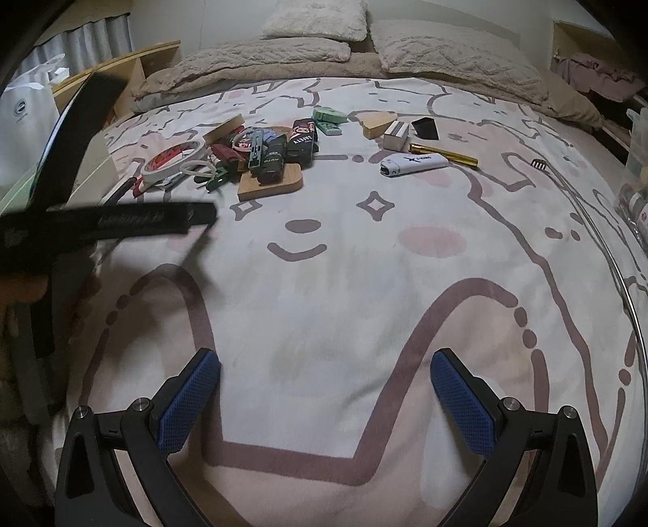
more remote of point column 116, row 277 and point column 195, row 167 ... point column 195, row 167
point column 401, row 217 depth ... 0.166 metres
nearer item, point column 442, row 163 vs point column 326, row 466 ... point column 326, row 466
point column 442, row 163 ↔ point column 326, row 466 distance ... 0.260 metres
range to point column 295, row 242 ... 0.157 metres
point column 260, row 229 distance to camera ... 0.167 metres
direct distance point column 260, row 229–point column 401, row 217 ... 0.099 metres
